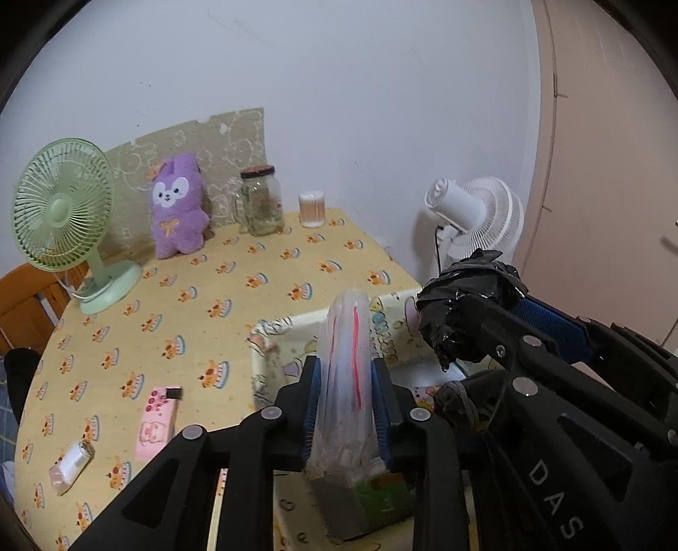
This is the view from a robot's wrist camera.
Q1. What is the true 3D distance from point [144, 191] to point [326, 216] in centimeters? Roughly is fine. Tell me briefly.
A1. About 46cm apart.

Q2. Quick one: depth of point [306, 446] in centimeters? Roughly is fine. Tell me briefly.
A2. 7cm from the camera.

Q3. Can you tell how far point [232, 232] is from the camera in centimeters? Roughly is fine. Tell me briefly.
A3. Its depth is about 55cm.

Q4. What's the depth to point [313, 155] in centimeters? Roughly is fine. Tell me briefly.
A4. That's 57cm.

Q5. Find the depth of point [326, 216]. [centimeters] Roughly is fine. Tell me briefly.
A5. The camera is 60cm from point [326, 216].

Q6. Given 80cm, is point [349, 137] nearer the camera than that? Write 1 for yes and 0 for no.
A6. 1

Q7. How much is the distance from point [302, 158] to point [232, 232] in centimeters? Roughly is fine. Tell me briefly.
A7. I get 25cm.

Q8. From this vantage point, how far off is point [144, 191] in centimeters? Roughly is fine. Tell me briefly.
A8. Roughly 45cm from the viewpoint.

